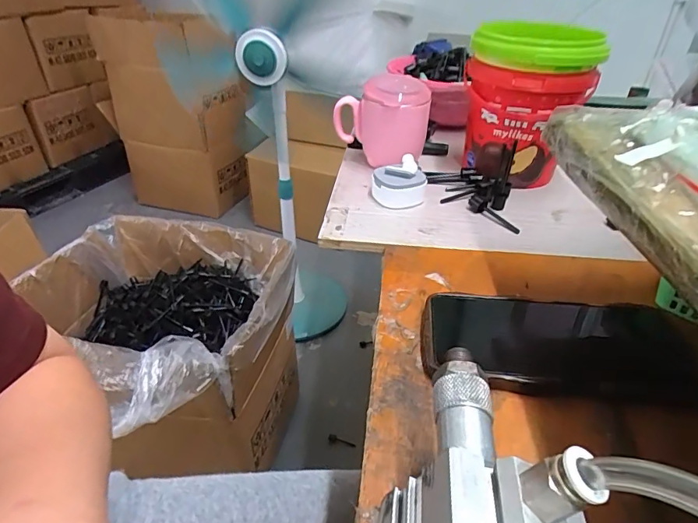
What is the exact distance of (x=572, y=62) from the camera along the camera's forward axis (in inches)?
16.66

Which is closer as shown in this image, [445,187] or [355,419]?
[445,187]

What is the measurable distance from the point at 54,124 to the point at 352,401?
6.148 feet

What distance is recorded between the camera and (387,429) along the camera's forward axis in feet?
0.82

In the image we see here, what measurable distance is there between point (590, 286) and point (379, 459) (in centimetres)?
22.8

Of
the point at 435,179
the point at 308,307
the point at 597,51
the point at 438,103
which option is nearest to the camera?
the point at 597,51

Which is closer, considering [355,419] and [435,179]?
[435,179]

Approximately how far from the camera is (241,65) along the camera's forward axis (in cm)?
92.2

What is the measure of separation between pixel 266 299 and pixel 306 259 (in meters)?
0.91

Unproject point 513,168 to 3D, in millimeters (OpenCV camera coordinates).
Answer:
(186, -105, 498)

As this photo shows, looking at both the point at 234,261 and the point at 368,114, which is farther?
the point at 234,261

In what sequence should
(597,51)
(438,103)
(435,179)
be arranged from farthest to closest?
(438,103) → (435,179) → (597,51)

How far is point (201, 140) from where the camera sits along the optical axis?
67.61 inches

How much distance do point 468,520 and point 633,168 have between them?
0.18 metres

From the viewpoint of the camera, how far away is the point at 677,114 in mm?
235

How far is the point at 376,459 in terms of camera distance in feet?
0.78

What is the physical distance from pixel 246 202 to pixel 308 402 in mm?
1053

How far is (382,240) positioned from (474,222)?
0.10 meters

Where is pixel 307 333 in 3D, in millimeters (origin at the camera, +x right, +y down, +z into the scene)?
(-123, 212, 1299)

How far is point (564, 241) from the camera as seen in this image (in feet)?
1.45

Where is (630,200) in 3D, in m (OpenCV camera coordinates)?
(0.128, -0.028, 0.201)

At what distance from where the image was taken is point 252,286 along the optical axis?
92.0 centimetres

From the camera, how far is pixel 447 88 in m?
0.60
